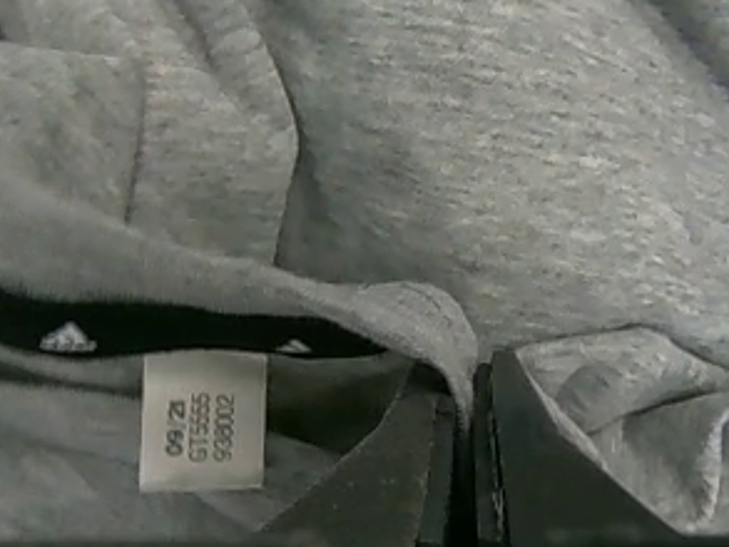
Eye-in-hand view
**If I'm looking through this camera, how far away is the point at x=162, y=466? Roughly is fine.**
about 0.15 metres

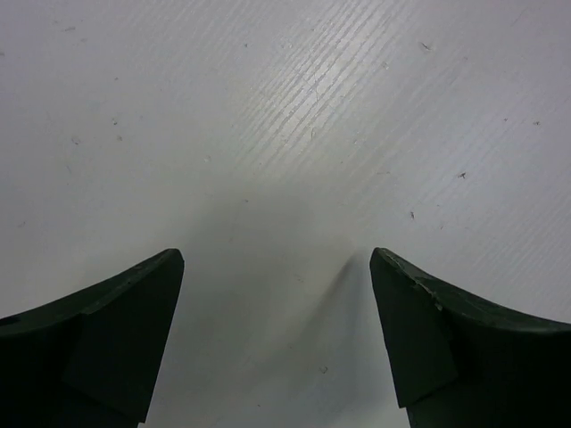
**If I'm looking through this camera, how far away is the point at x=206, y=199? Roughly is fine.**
about 0.16 metres

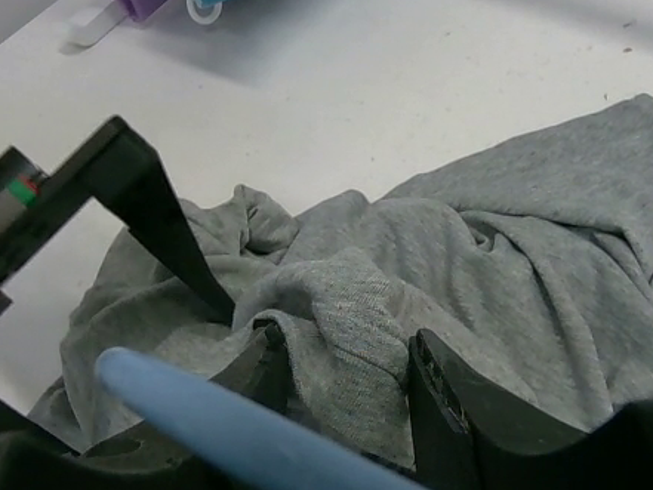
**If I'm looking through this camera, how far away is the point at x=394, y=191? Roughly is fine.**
about 0.36 metres

